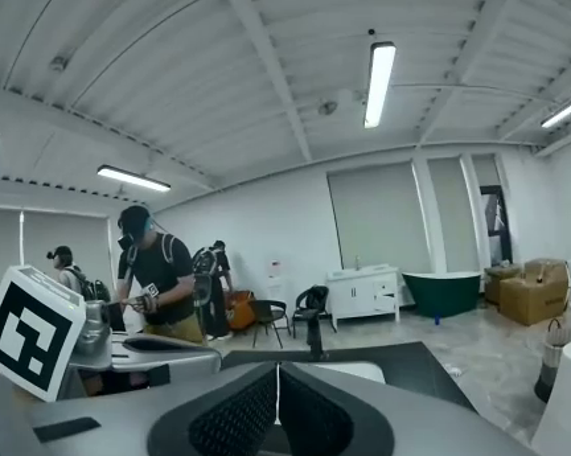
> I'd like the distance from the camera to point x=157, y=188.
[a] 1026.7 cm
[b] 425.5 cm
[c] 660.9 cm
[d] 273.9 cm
d
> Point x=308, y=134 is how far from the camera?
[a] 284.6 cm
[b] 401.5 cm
a
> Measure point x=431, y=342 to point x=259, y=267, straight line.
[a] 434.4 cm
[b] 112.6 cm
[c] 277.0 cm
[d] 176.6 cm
c
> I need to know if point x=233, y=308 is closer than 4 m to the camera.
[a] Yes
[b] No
a
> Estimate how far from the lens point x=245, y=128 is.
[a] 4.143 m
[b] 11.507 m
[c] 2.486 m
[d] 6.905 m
c
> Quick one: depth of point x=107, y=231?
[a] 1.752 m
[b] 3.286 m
b
